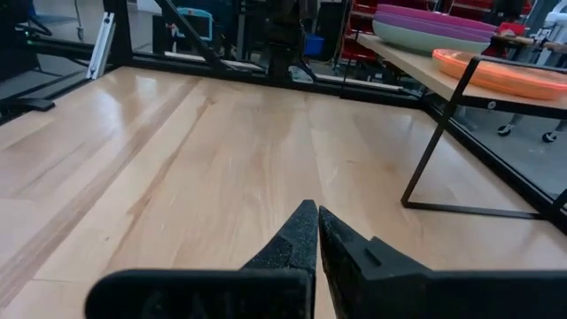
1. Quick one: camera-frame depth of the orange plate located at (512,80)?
0.275 m.
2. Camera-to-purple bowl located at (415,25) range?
0.424 m.
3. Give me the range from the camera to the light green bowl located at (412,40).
0.437 m.
